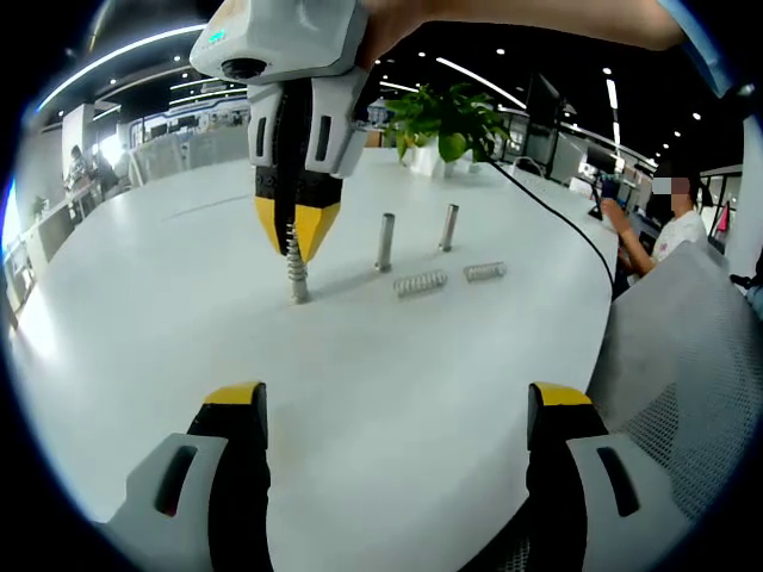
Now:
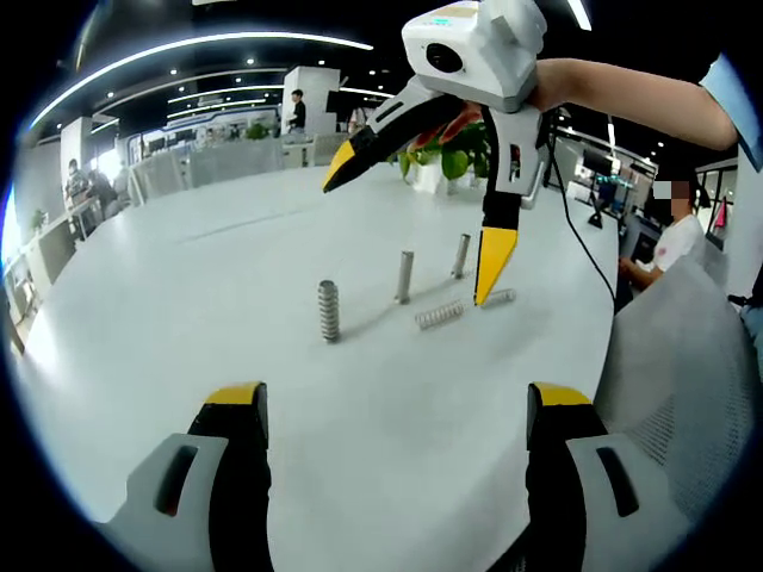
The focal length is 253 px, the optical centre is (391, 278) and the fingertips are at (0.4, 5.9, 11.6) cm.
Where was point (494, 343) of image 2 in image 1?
[479, 315]
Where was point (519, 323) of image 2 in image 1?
[508, 299]
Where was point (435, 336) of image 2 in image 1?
[416, 304]
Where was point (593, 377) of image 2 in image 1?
[589, 359]
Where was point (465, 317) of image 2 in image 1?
[449, 288]
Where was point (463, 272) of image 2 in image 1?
[451, 245]
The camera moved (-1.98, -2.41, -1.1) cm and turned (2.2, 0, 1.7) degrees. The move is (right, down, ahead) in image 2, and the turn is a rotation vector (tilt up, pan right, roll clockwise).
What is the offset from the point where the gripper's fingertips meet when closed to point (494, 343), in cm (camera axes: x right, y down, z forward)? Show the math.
Same point in image 1: (479, 315)
Lens distortion: too large to triangulate
Estimated depth ~ 22.7 cm
Right of the camera ~ 10.1 cm
Down from the camera ~ 6.4 cm
Offset = (right, down, depth) - fingertips = (10.1, 6.4, 22.7) - (0.4, 5.9, 11.6) = (9.7, 0.5, 11.1) cm
Is that point where the fingertips would close? no
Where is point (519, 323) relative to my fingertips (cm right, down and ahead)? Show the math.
Same point in image 1: (508, 299)
Lens distortion: too large to triangulate
Estimated depth ~ 25.3 cm
Right of the camera ~ 14.3 cm
Down from the camera ~ 5.0 cm
Offset = (right, down, depth) - fingertips = (14.3, 5.0, 25.3) - (0.4, 5.9, 11.6) = (13.9, -0.9, 13.7) cm
Is that point where the fingertips would close? no
